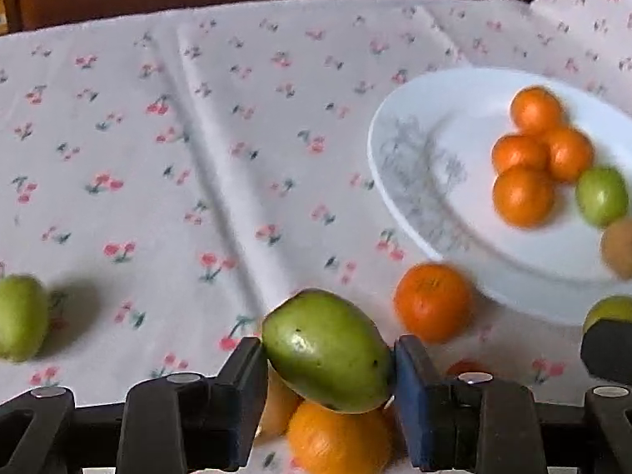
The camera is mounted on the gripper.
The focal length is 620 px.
[request] the green fruit at pixel column 322, row 346 how wide
Roughly is fine. Reply in plain English.
[reply] Looks like 33 mm.
[request] From the camera's point of view, which is nearer: the green fruit at pixel column 322, row 346 or the white plate? Reply in plain English.
[reply] The green fruit is nearer the lens.
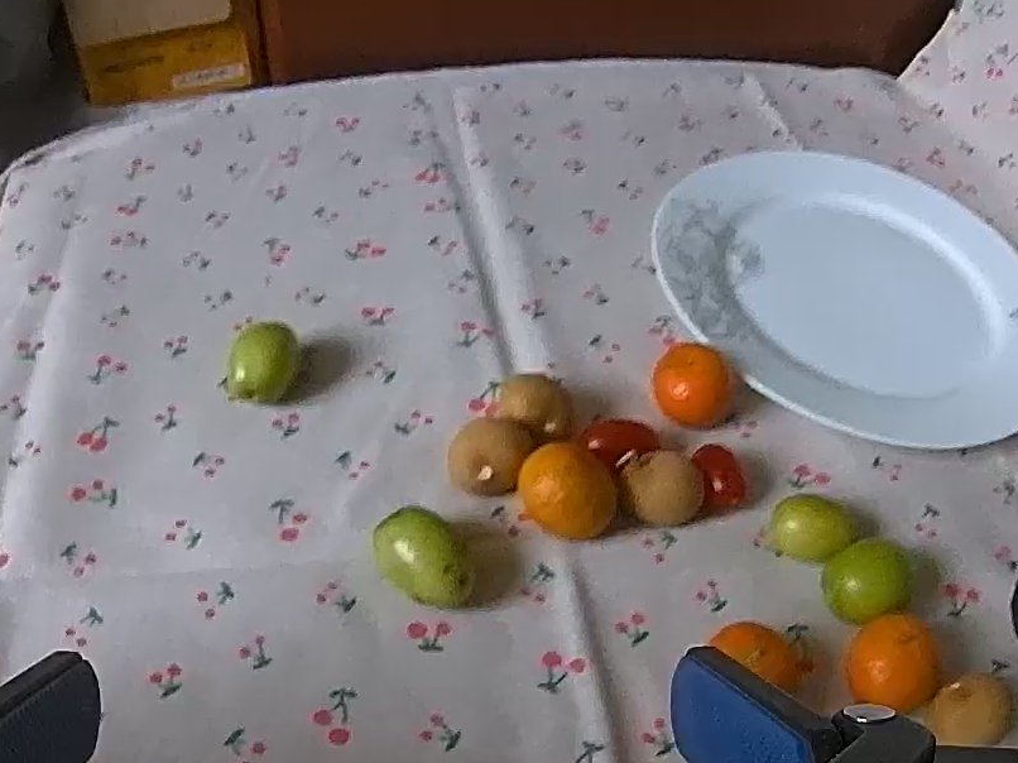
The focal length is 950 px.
[request] the oval green fruit at pixel column 418, row 550 how wide
Roughly is fine. Reply in plain English.
[reply] Looks like 25 mm.
[request] From the camera's point of view, which is nearer: the white plate or the oval green fruit at pixel column 418, row 550? Reply in plain English.
[reply] The oval green fruit is nearer the lens.
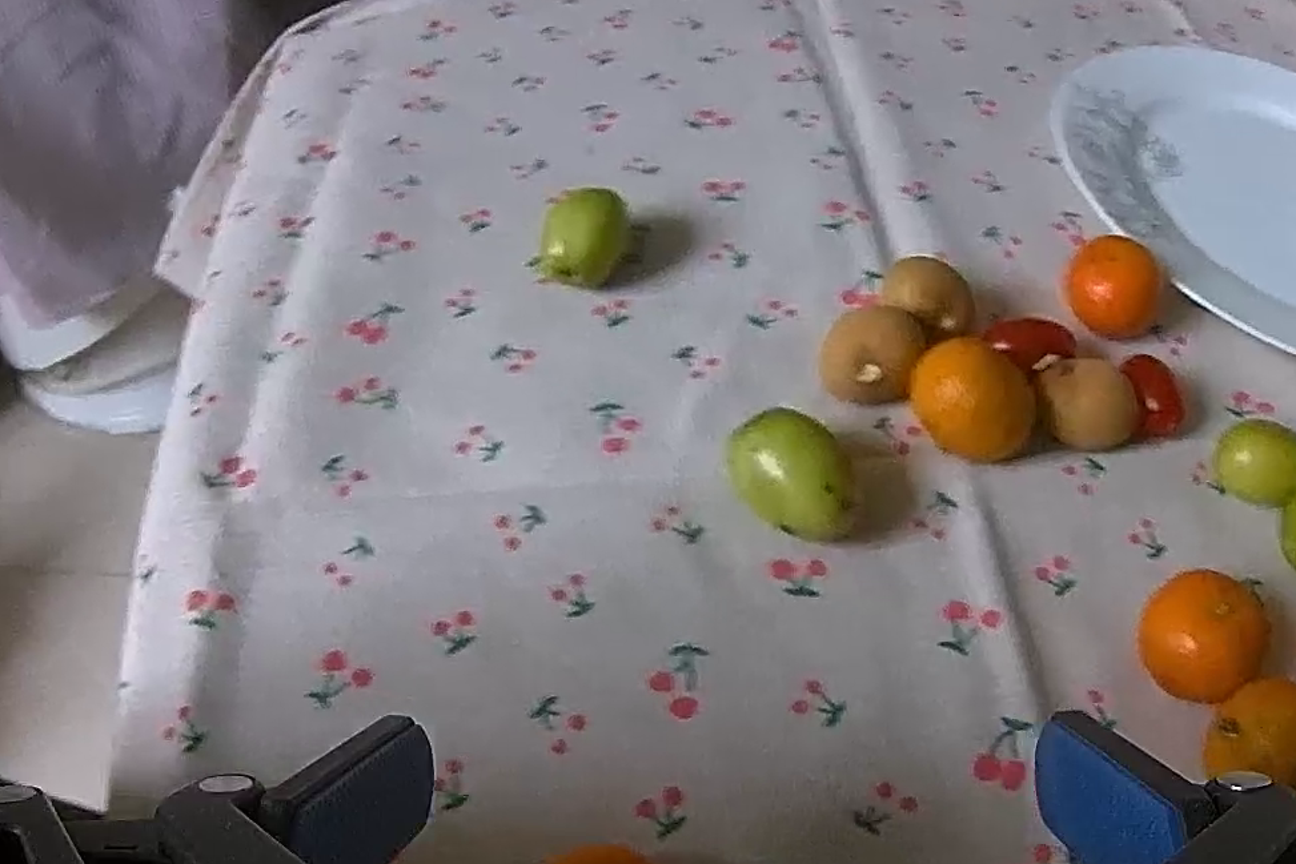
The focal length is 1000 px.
[request] From the camera's point of view, which is nearer: the white plate or the oval green fruit at pixel column 790, row 470? Reply in plain English.
[reply] The oval green fruit is nearer the lens.
